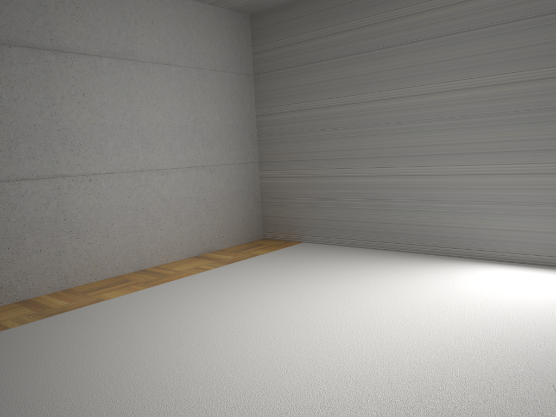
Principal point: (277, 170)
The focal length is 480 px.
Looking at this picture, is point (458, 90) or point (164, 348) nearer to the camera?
point (164, 348)

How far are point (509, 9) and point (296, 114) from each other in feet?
8.98

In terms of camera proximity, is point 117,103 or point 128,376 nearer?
point 128,376

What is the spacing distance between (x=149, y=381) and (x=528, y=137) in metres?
3.88

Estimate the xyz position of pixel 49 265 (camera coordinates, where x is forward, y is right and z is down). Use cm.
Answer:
(454, -216, 90)

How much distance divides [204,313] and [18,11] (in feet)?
10.5

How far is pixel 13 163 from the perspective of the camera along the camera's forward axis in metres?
4.32

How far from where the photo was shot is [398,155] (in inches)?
212

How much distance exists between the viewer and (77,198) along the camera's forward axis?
4.76 m

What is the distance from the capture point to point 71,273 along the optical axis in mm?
4704

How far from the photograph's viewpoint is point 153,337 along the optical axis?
3.26 meters

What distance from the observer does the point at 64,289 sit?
4.65 metres

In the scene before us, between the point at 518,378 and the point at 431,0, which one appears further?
the point at 431,0

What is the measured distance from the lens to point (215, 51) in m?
6.20

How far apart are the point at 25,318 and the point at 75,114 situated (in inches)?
77.6

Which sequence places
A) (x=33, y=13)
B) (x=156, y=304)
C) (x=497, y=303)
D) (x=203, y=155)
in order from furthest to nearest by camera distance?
(x=203, y=155) > (x=33, y=13) > (x=156, y=304) > (x=497, y=303)

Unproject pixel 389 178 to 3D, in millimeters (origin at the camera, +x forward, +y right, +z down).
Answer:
(5470, 1272, 94)

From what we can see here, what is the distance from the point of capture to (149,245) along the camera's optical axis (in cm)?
538

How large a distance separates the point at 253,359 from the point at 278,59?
444 centimetres

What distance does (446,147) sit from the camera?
5024 millimetres

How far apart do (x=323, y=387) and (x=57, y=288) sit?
126 inches

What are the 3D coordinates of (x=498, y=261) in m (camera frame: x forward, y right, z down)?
(4.76, 2.18, 0.91)

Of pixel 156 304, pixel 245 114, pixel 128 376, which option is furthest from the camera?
pixel 245 114
